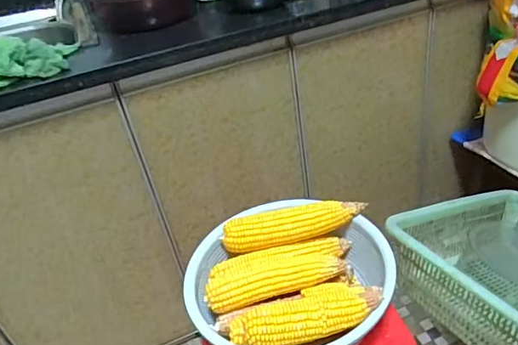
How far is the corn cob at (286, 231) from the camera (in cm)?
72.0
